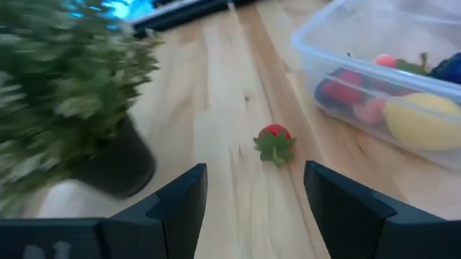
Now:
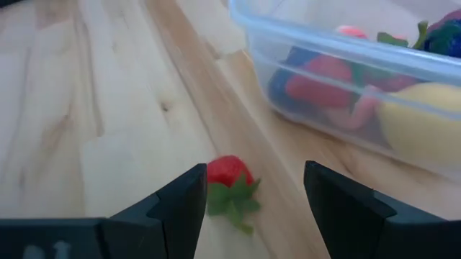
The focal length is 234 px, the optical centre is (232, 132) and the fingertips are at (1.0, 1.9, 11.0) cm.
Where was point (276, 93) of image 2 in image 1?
[319, 94]
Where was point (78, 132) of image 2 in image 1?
[194, 108]
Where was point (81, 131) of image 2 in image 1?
[195, 107]
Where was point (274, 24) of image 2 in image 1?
[320, 51]
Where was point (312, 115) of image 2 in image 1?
[344, 111]
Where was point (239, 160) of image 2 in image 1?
[285, 128]
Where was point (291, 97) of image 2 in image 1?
[327, 95]
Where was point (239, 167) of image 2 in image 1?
[283, 129]
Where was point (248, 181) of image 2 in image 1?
[287, 136]
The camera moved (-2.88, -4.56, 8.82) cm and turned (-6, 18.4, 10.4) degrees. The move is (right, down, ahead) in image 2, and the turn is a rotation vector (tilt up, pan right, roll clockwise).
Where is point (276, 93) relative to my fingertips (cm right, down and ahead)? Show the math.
In image 1: (319, 94)
Lens distortion: small
Corrected for the turn = (319, 94) rotated by (6, -18.4, -10.4) degrees = (232, 63)
Shift in x = 232 − 276 = -44 px
Pixels from centre = 232 − 232 = 0 px
Depth = (focal length × move right − pixels from centre × move ahead) ÷ shift = (234 × (-2.88) − 0 × 8.82) ÷ (-44) = (-673.92 − 0) ÷ (-44) = -673.92 ÷ (-44) = 15.3 cm
Right of the camera = (x − centre x) × depth ÷ focal length = (276 − 232) × 15.3 ÷ 234 = 2.9 cm
Down from the camera = (y − centre y) × depth ÷ focal length = (93 − 132) × 15.3 ÷ 234 = -2.6 cm
From the fingertips = (right, down, depth) − fingertips = (2.9, -2.6, 15.3) − (1.0, 1.9, 11.0) = (1.9, -4.5, 4.3) cm
Would the fingertips close on that exact spot? no
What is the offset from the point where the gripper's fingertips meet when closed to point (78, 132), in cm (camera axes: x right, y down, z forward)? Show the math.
In image 1: (194, 108)
Lens distortion: small
Corrected for the turn = (194, 108) rotated by (6, -18.4, -10.4) degrees = (102, 94)
Shift in y = 94 − 132 = -38 px
Pixels from centre = 94 − 132 = -38 px
Depth = (focal length × move down − pixels from centre × move ahead) ÷ shift = (234 × (-4.56) − (-38) × 8.82) ÷ (-38) = (-1067.04 − (-335.16)) ÷ (-38) = -731.88 ÷ (-38) = 19.3 cm
Right of the camera = (x − centre x) × depth ÷ focal length = (78 − 232) × 19.3 ÷ 234 = -12.7 cm
Down from the camera = (y − centre y) × depth ÷ focal length = (132 − 132) × 19.3 ÷ 234 = 0.0 cm
From the fingertips = (right, down, depth) − fingertips = (-12.7, 0.0, 19.3) − (1.0, 1.9, 11.0) = (-13.7, -1.9, 8.3) cm
Would the fingertips close on that exact spot? no
